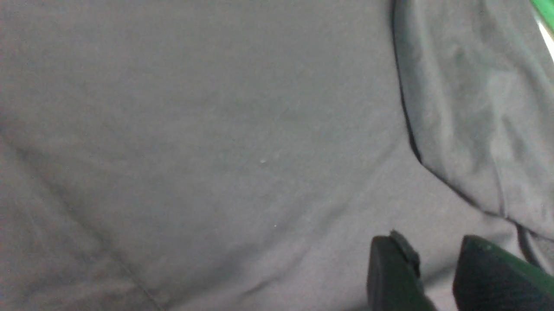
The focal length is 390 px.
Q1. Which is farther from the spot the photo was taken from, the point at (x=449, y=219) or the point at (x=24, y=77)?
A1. The point at (x=449, y=219) is further away.

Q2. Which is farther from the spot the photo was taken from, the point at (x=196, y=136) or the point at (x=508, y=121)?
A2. The point at (x=508, y=121) is further away.

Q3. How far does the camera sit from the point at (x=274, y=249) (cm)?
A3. Estimated at 25.6cm.

